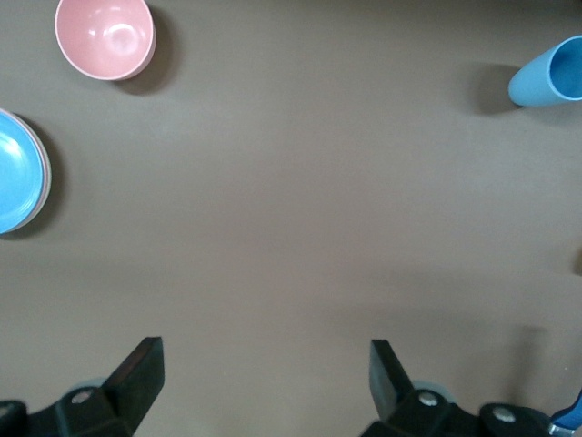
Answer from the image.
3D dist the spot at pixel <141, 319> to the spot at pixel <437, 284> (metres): 0.50
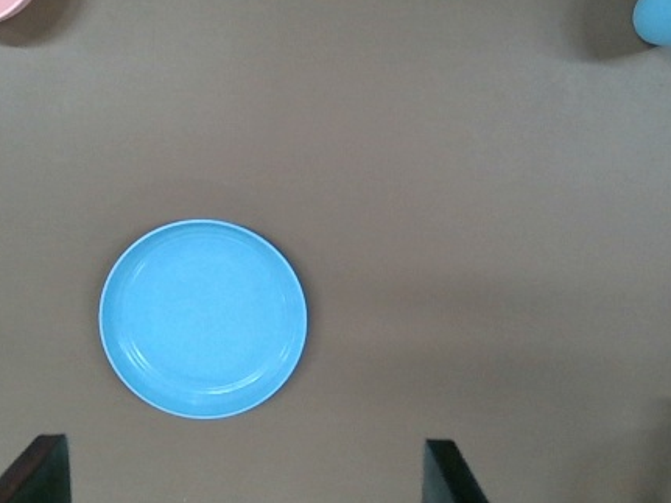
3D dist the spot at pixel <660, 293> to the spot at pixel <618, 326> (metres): 0.05
